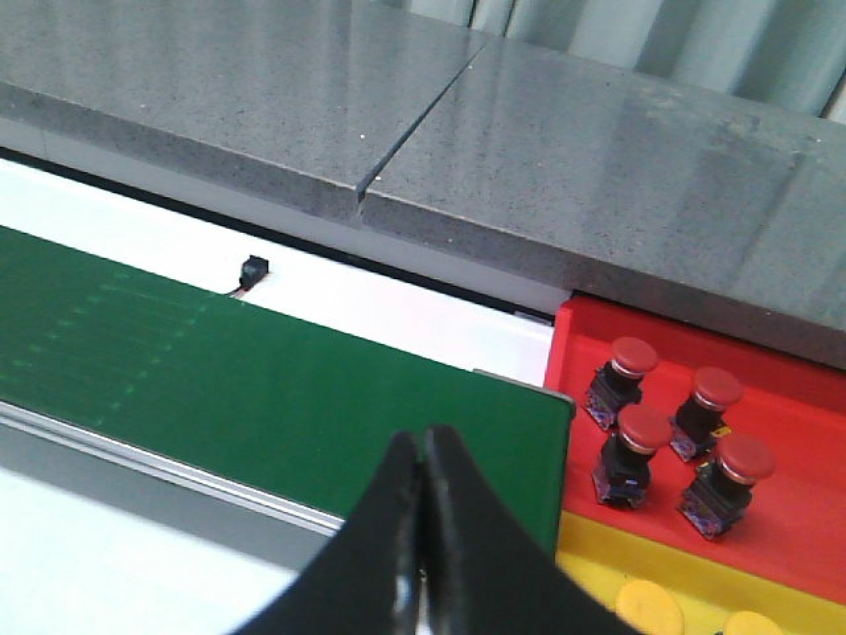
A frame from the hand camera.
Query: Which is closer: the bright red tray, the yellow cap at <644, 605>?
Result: The yellow cap.
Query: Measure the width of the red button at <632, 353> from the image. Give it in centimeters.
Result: 3.5 cm.
